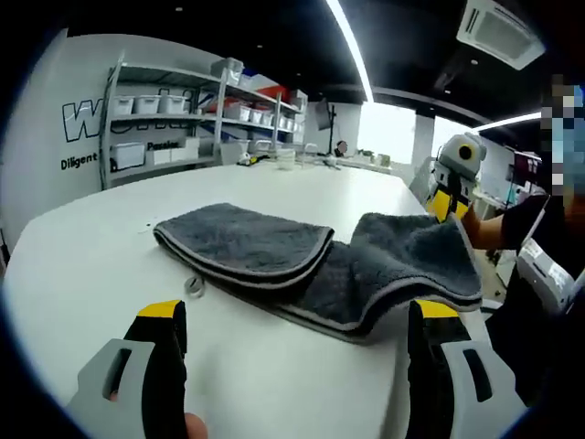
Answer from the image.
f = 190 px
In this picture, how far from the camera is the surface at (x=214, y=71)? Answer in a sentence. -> Measured from the camera, the surface at (x=214, y=71) is 6.9 feet away.
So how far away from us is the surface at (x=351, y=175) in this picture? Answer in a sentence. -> The camera sees the surface at (x=351, y=175) at a depth of 4.2 feet.
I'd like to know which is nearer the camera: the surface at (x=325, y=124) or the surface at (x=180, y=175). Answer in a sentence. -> When the surface at (x=325, y=124) and the surface at (x=180, y=175) are compared by distance to the camera, the closer is the surface at (x=180, y=175).
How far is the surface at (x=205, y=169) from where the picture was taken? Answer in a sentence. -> The surface at (x=205, y=169) is at a depth of 3.3 feet.
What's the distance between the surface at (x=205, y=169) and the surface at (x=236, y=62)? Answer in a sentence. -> The surface at (x=205, y=169) and the surface at (x=236, y=62) sit about 7.6 feet from each other.
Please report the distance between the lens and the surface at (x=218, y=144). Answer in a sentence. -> The range from the camera to the surface at (x=218, y=144) is 7.3 feet.
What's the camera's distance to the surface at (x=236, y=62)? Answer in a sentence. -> Seen from the camera, the surface at (x=236, y=62) lies at a depth of 6.8 feet.
